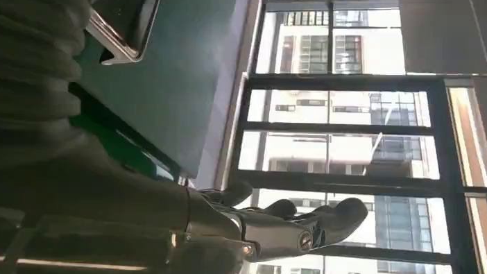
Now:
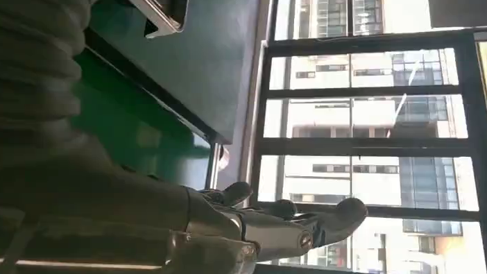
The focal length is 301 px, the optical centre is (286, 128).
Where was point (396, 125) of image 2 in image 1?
[372, 163]
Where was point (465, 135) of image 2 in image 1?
[437, 176]
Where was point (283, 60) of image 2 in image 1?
[263, 93]
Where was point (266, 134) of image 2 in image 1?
[241, 166]
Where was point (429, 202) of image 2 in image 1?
[403, 241]
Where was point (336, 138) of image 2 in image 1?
[313, 173]
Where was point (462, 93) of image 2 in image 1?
[434, 135]
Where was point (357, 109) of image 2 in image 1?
[334, 144]
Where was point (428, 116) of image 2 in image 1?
[403, 154]
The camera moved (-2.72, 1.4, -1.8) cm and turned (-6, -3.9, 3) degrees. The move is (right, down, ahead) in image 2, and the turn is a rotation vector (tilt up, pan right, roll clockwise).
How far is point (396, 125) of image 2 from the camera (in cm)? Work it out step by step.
In image 1: (372, 163)
Lens distortion: small
With the camera's turn undone = (372, 163) rotated by (6, 3.9, -3) degrees = (395, 127)
Disparity in y = 127 − 125 = 2 px, too small to triangulate
Depth ≈ 279.0 cm
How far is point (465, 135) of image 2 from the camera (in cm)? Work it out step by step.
In image 1: (437, 176)
Lens distortion: small
With the camera's turn undone = (437, 176) rotated by (6, 3.9, -3) degrees = (463, 137)
Disparity in x = 463 − 465 = -2 px, too small to triangulate
Depth ≈ 259.5 cm
